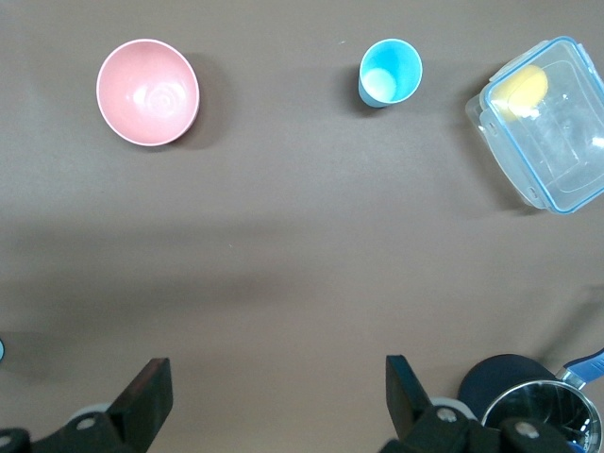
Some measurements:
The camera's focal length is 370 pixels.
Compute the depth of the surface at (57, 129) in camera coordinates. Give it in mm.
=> Approx. 529mm.
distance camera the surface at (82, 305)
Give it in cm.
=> Approx. 56.7cm.
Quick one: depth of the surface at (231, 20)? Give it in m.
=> Approx. 0.509m.
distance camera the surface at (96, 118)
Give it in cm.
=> Approx. 52.7cm.
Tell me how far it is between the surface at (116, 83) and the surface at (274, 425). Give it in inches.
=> Approx. 22.3in.
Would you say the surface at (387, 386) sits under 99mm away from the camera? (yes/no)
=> No.
